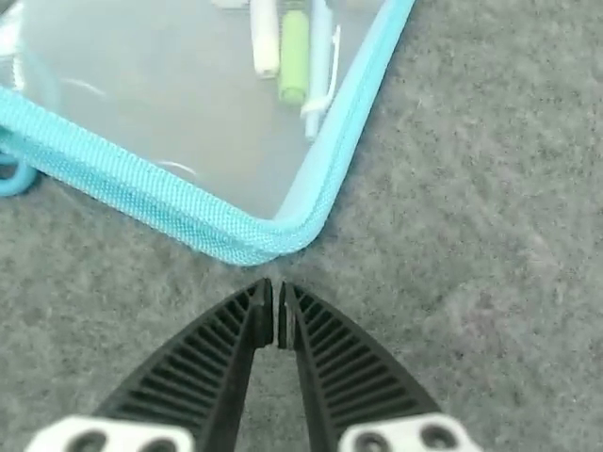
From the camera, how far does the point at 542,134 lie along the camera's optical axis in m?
0.214

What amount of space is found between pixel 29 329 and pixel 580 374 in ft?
0.695

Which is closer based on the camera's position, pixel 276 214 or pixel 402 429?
pixel 402 429

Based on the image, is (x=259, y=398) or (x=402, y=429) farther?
(x=259, y=398)

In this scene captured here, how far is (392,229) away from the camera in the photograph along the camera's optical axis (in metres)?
0.179

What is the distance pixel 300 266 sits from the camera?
164mm

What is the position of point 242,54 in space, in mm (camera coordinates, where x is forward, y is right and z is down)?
(185, -29, -75)

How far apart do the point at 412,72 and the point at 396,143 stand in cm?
4.0

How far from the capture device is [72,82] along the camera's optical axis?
16.2 centimetres

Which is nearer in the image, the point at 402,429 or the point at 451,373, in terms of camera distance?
the point at 402,429

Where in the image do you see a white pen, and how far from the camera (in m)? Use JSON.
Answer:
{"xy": [264, 37], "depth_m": 0.189}

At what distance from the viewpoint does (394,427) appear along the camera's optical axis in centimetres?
7.4

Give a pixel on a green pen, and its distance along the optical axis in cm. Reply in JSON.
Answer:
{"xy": [294, 54], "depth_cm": 19.1}

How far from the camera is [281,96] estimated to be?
0.603 feet

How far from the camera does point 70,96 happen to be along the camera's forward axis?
0.528ft

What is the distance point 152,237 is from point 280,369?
2.61 inches

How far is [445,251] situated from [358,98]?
2.97 inches

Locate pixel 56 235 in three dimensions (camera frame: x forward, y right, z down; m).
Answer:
(0.147, -0.087, 0.003)

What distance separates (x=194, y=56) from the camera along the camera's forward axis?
0.587 ft
